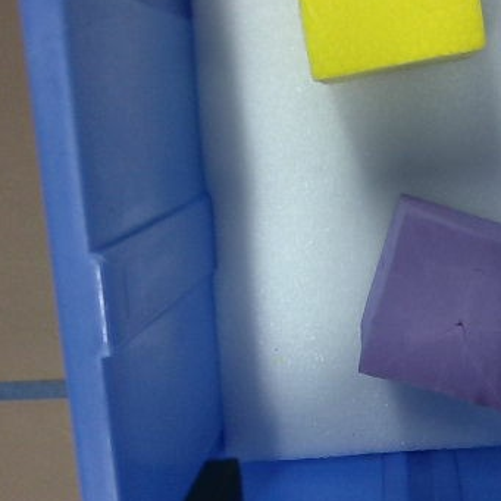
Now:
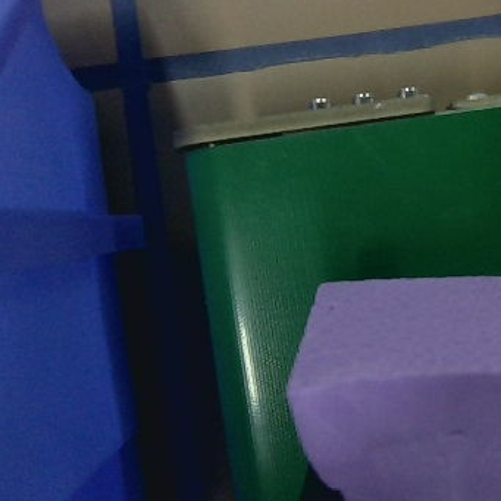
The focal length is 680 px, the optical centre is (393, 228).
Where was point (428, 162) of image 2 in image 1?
out of view
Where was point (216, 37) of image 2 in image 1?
out of view
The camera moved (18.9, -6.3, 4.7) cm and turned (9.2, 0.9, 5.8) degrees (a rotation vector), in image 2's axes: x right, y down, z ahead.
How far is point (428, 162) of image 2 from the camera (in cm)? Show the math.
Match in image 1: out of view, so can't triangulate
Depth by eye ≈ 20.6 cm
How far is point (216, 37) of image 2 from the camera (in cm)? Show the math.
Match in image 1: out of view, so can't triangulate
Depth by eye ≈ 27.1 cm
